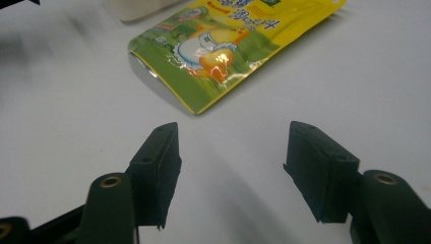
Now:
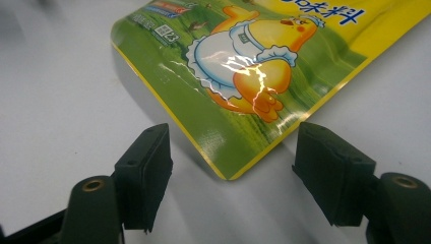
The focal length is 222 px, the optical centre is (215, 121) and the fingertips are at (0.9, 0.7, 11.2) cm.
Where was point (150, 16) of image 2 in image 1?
[153, 33]
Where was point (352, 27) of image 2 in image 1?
[272, 30]
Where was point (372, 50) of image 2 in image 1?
[284, 42]
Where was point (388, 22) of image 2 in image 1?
[295, 27]
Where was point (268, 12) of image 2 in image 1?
[224, 25]
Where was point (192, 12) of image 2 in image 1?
[178, 28]
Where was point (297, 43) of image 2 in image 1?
[237, 40]
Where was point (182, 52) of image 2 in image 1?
[170, 49]
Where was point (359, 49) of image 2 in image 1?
[276, 42]
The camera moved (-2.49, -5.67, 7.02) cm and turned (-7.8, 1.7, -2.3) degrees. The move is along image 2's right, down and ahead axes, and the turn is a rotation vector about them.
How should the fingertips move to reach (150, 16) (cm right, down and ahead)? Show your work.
Match in image 1: (153, 33)
Lens distortion: small
Without the rotation = (153, 33) rotated by (7.8, -1.7, 2.3) degrees = (146, -8)
Disparity in y = -8 − 16 = -24 px
Pixels from centre = -8 − 121 = -129 px
Depth = (focal length × move down − pixels from centre × move ahead) / disparity = (222 × (-5.67) − (-129) × 7.02) / (-24) = (-1258.74 − (-905.58)) / (-24) = -353.16 / (-24) = 14.7 cm
Right of the camera = (x − centre x) × depth / focal length = (150 − 215) × 14.7 / 222 = -4.3 cm
Down from the camera = (y − centre y) × depth / focal length = (16 − 121) × 14.7 / 222 = -7.0 cm
From the fingertips = (right, down, depth) − fingertips = (-4.3, -7.0, 14.7) − (0.9, 0.7, 11.2) = (-5.2, -7.7, 3.5) cm
Would closing now pinch that exact spot? no
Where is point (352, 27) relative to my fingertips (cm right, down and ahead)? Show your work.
Match in image 1: (272, 30)
Lens distortion: small
Without the rotation = (272, 30) rotated by (7.8, -1.7, 2.3) degrees = (273, -4)
Disparity in x = 273 − 352 = -79 px
Pixels from centre = 273 − 215 = 58 px
Depth = (focal length × move right − pixels from centre × move ahead) / disparity = (222 × (-2.49) − 58 × 7.02) / (-79) = (-552.78 − 407.16) / (-79) = -959.94 / (-79) = 12.2 cm
Right of the camera = (x − centre x) × depth / focal length = (352 − 215) × 12.2 / 222 = 7.5 cm
Down from the camera = (y − centre y) × depth / focal length = (27 − 121) × 12.2 / 222 = -5.2 cm
From the fingertips = (right, down, depth) − fingertips = (7.5, -5.2, 12.2) − (0.9, 0.7, 11.2) = (6.6, -5.9, 1.0) cm
Would closing now pinch that exact spot? no
